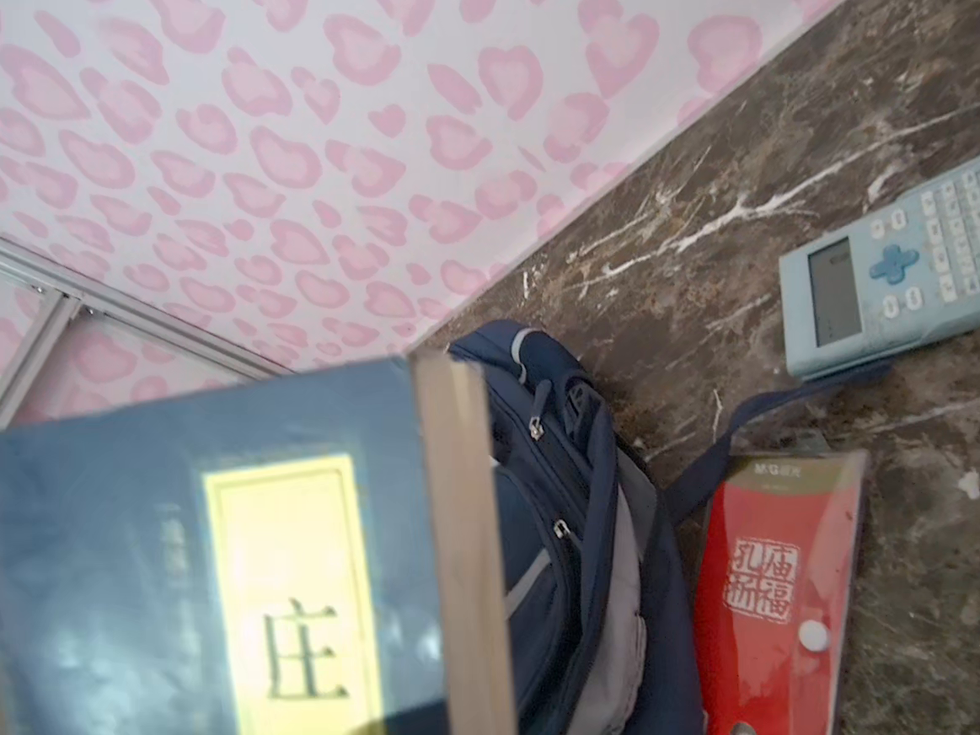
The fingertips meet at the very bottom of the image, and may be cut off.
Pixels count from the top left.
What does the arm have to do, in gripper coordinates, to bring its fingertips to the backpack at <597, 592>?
Right: 0.028 m / down: 0.117 m / forward: 0.156 m

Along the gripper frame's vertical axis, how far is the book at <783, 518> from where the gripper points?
Down: 0.089 m

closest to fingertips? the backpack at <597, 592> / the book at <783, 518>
The backpack

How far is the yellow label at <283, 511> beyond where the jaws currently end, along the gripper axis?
Approx. 0.017 m

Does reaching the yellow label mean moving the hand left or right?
Left

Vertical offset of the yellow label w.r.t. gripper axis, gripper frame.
Up: 0.030 m

